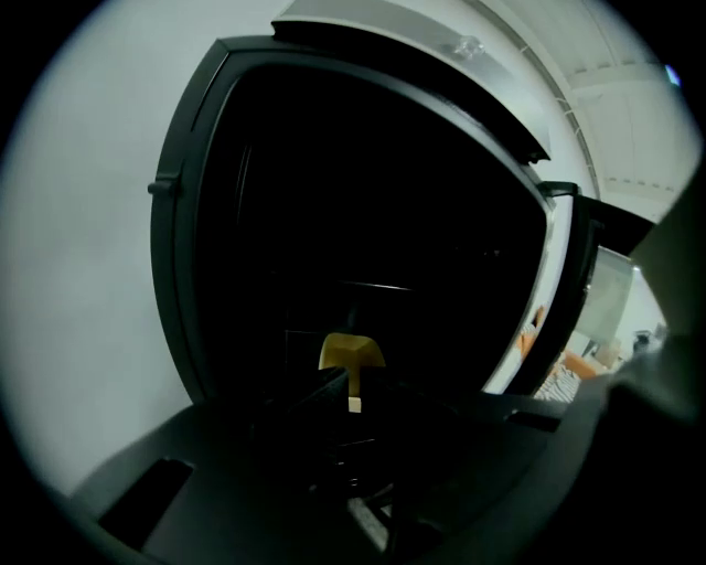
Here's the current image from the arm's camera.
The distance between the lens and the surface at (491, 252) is 0.180 metres.
